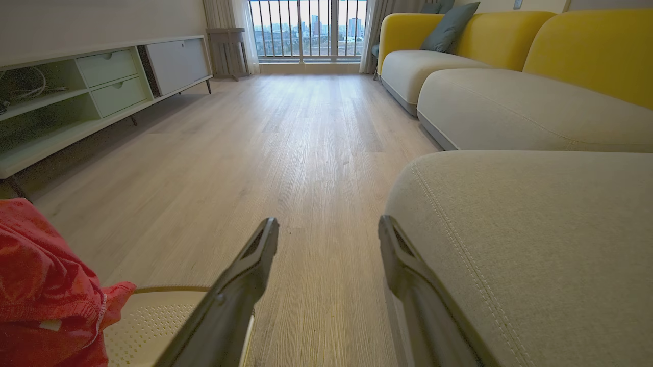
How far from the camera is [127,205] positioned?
0.958m

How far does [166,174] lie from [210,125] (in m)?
0.658

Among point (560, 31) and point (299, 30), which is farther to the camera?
point (299, 30)

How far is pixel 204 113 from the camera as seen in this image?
76.68 inches

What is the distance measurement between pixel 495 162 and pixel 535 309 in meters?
0.259

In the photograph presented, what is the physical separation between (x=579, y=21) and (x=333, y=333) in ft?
5.554

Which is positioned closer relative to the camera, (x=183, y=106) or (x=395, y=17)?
(x=183, y=106)

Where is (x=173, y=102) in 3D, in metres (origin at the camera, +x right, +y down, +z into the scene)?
(-1.409, -0.744, 2.296)

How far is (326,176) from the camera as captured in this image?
110.9cm

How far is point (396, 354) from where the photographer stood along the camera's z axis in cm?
49.9

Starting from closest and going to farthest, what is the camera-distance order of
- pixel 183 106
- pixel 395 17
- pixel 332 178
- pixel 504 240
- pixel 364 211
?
pixel 504 240 < pixel 364 211 < pixel 332 178 < pixel 183 106 < pixel 395 17

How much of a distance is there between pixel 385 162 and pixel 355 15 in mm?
3380

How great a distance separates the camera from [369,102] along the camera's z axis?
217.2 centimetres

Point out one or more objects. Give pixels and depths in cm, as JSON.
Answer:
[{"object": "low cabinet", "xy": [77, 92], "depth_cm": 112.6}]

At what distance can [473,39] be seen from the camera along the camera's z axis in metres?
1.944

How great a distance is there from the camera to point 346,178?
108.9 cm

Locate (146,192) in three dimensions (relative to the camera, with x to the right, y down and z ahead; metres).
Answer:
(-0.743, 0.043, 1.030)

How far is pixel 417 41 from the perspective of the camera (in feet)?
8.383
